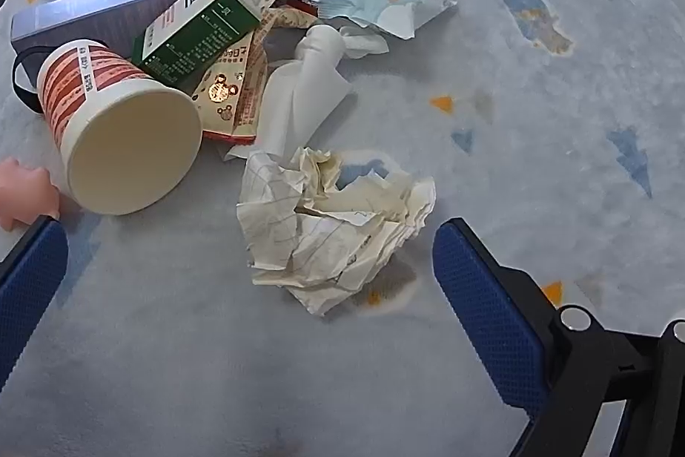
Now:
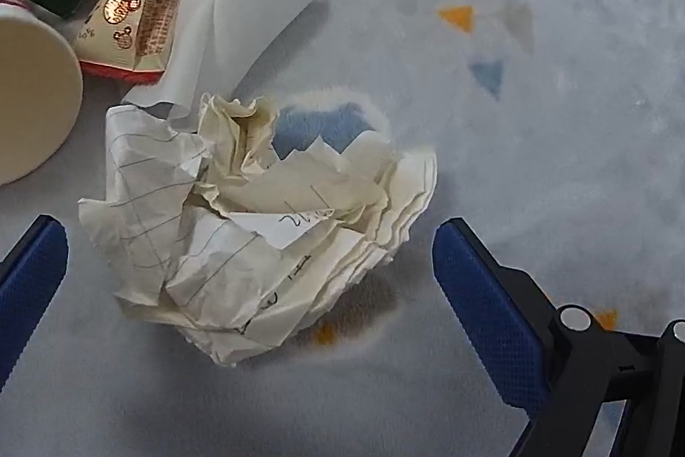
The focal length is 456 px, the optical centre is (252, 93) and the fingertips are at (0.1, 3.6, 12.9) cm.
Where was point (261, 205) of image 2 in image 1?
[339, 209]
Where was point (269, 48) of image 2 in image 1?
[323, 123]
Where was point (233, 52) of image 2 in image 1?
[304, 124]
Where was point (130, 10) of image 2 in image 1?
[231, 93]
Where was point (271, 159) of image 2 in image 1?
[340, 185]
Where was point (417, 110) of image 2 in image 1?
[419, 161]
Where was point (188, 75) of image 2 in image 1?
[282, 137]
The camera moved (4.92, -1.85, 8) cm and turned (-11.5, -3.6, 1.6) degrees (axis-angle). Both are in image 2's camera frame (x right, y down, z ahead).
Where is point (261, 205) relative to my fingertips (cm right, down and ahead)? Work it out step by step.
In image 1: (339, 209)
Lens distortion: small
Corrected for the turn = (339, 209) rotated by (11.5, 3.6, -1.6) degrees = (368, 113)
Disparity in x = 368 - 261 = 107 px
Pixels from centre = 368 - 252 = 116 px
Depth = (focal length · move right - pixels from centre · move ahead) / disparity = (456 · 4.92 - 116 · 8) / 107 = (2243.52 - 928) / 107 = 1315.52 / 107 = 12.3 cm
Right of the camera = (x - centre x) · depth / focal length = (261 - 252) · 12.3 / 456 = 0.2 cm
Down from the camera = (y - centre y) · depth / focal length = (205 - 93) · 12.3 / 456 = 3.0 cm
Offset = (right, down, depth) - fingertips = (0.2, 3.0, 12.3) - (0.1, 3.6, 12.9) = (0.1, -0.6, -0.6) cm
Is that point where the fingertips would close? yes
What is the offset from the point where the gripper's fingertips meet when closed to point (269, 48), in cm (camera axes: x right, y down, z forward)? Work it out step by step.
In image 1: (323, 123)
Lens distortion: small
Corrected for the turn = (323, 123) rotated by (11.5, 3.6, -1.6) degrees = (353, 28)
Disparity in x = 353 - 269 = 84 px
Pixels from centre = 353 - 252 = 101 px
Depth = (focal length · move right - pixels from centre · move ahead) / disparity = (456 · 4.92 - 101 · 8) / 84 = (2243.52 - 808) / 84 = 1435.52 / 84 = 17.1 cm
Right of the camera = (x - centre x) · depth / focal length = (269 - 252) · 17.1 / 456 = 0.6 cm
Down from the camera = (y - centre y) · depth / focal length = (48 - 93) · 17.1 / 456 = -1.7 cm
Offset = (right, down, depth) - fingertips = (0.6, -1.7, 17.1) - (0.1, 3.6, 12.9) = (0.5, -5.3, 4.2) cm
Is that point where the fingertips would close? no
